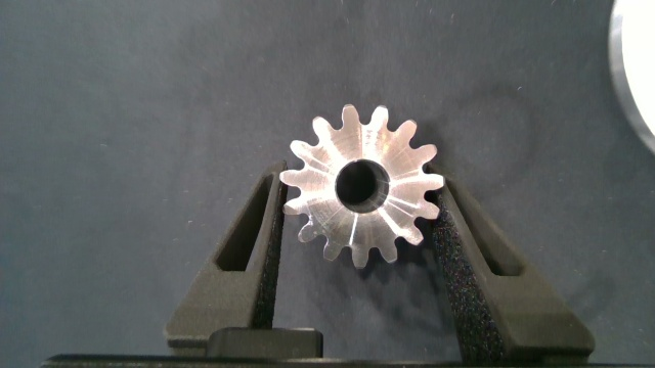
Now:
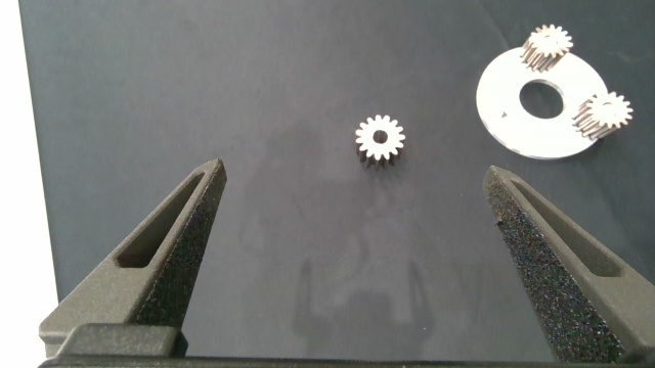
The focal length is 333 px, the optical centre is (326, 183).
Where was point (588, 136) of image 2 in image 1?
out of view
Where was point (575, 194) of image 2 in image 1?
out of view
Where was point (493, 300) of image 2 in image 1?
out of view
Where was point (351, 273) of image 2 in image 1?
out of view
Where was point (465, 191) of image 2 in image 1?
[563, 290]
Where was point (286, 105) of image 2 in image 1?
[106, 76]
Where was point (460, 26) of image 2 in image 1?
out of view
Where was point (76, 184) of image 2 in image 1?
out of view
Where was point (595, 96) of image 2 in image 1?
out of view
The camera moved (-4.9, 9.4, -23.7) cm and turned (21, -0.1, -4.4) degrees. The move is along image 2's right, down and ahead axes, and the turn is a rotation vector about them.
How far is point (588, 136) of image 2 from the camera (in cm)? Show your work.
Same point in image 1: out of view, so can't triangulate
Depth ≈ 35.6 cm
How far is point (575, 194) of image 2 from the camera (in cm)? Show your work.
Same point in image 1: out of view, so can't triangulate
Depth ≈ 34.3 cm
